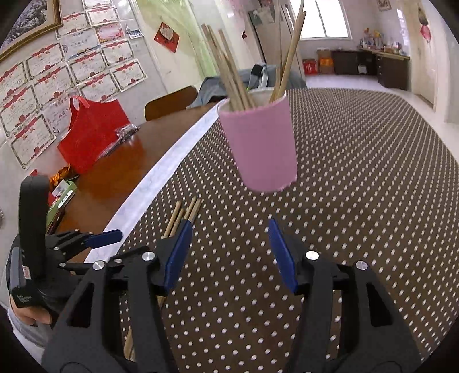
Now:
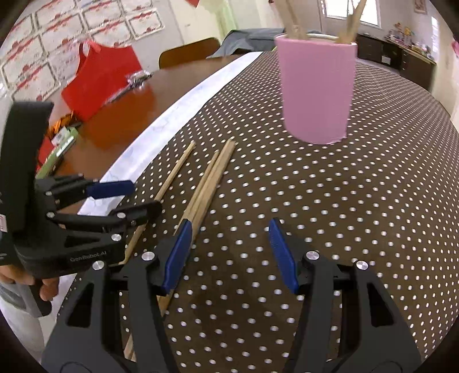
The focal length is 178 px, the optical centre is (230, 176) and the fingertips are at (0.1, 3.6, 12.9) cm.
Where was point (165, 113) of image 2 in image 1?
[150, 173]
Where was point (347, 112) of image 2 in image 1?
[295, 157]
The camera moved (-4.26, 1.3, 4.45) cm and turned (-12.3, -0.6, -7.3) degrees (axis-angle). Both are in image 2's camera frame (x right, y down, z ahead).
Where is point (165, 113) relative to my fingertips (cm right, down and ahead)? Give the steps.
Match in image 1: (150, 173)
Lens distortion: too large to triangulate
Estimated depth ≈ 28.7 cm
Right of the camera ≈ -11.5 cm
Down from the camera ≈ -11.3 cm
Offset = (right, down, depth) − fingertips = (-11.5, -11.3, 28.7) − (0.1, 3.6, 12.9) = (-11.6, -14.9, 15.8) cm
Would the fingertips close on that exact spot? no
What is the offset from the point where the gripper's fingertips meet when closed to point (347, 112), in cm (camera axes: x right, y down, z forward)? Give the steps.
Match in image 1: (295, 157)
Lens distortion: too large to triangulate
Estimated depth ≈ 14.6 cm
Right of the camera ≈ 12.1 cm
Down from the camera ≈ -6.6 cm
Offset = (right, down, depth) − fingertips = (12.1, -6.6, 14.6) − (0.1, 3.6, 12.9) = (12.0, -10.2, 1.7) cm
Would the fingertips close on that exact spot? no
